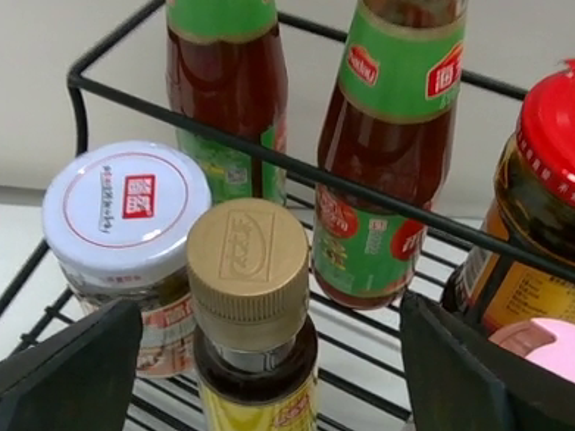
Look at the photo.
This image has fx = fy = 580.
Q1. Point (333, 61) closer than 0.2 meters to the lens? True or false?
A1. False.

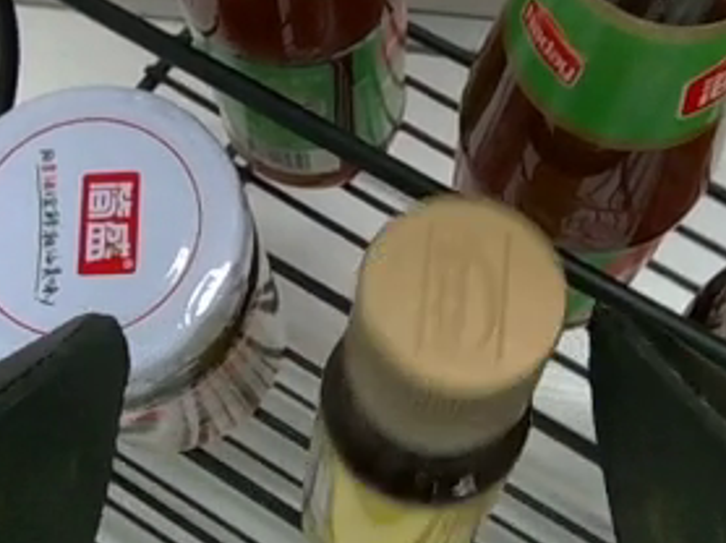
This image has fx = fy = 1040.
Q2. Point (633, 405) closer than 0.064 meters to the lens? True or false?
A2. False.

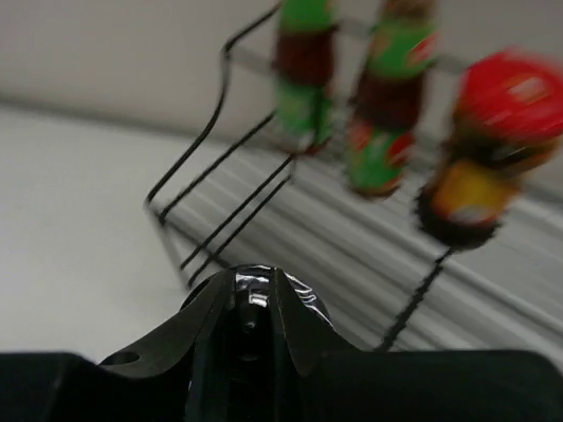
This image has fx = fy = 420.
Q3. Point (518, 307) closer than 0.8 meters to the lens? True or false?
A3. True.

